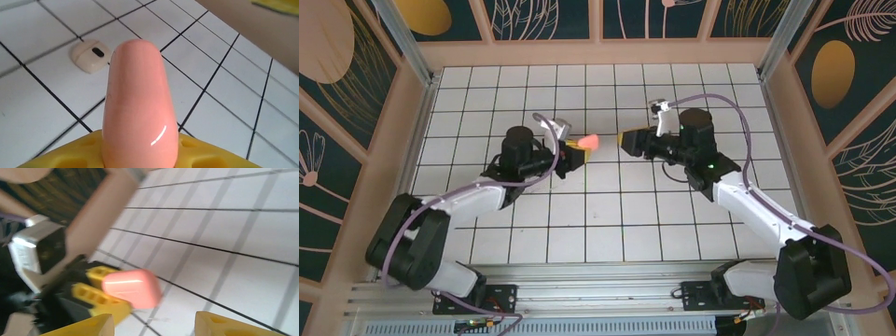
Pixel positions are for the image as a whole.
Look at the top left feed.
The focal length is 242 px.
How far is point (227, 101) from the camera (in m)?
0.410
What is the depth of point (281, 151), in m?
0.378
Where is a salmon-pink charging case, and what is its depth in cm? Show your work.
Location: (137, 111)
Edge pixels: (104, 111), (173, 111)
Apparent size = 173 − 104 = 69 px
Actual size ≈ 2.0 cm
Distance = focal length × actual size / apparent size = 242 × 2.0 / 69 = 7.0 cm
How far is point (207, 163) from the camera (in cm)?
6.9
